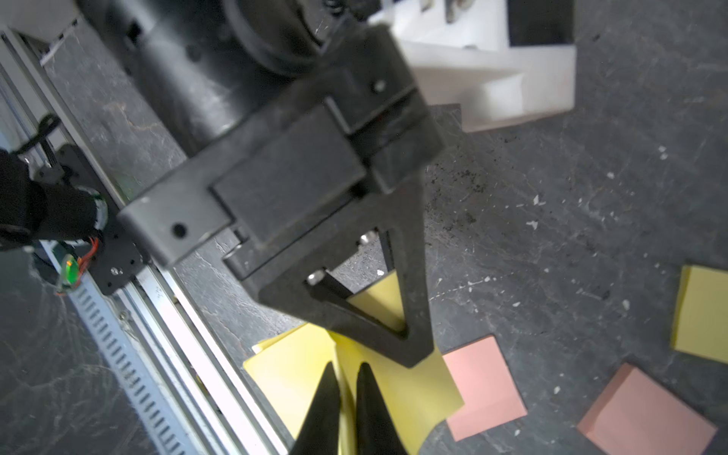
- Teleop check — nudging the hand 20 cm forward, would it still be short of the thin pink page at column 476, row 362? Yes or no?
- no
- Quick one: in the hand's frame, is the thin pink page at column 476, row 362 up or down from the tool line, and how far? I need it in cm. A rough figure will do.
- 15 cm down
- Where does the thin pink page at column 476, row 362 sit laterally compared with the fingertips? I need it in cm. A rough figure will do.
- 13 cm right
